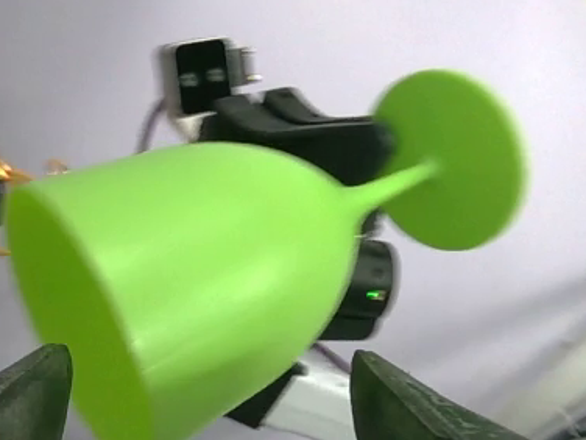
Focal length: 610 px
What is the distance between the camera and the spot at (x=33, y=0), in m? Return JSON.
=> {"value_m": 0.700}
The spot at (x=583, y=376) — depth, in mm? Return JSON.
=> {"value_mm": 936}
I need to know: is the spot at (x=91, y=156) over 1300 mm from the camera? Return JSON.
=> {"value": false}
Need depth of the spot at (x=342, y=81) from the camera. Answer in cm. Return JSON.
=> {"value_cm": 77.4}
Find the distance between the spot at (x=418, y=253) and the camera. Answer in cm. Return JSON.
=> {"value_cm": 84.0}
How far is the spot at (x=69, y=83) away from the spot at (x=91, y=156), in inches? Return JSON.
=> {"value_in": 3.5}
